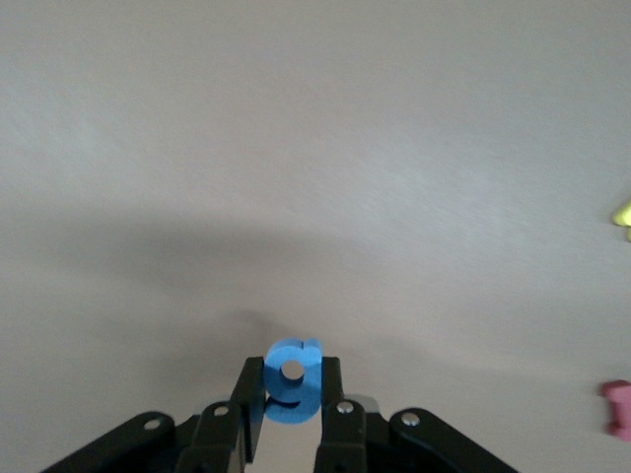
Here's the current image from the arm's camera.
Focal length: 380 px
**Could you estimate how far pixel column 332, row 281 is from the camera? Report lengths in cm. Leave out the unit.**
21.4

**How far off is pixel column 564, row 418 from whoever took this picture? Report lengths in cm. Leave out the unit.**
21.9

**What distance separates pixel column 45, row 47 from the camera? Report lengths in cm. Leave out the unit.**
20.6

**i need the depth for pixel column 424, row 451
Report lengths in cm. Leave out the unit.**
9.7

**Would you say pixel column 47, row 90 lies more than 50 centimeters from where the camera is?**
No

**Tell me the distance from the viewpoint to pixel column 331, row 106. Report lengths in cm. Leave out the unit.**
20.8

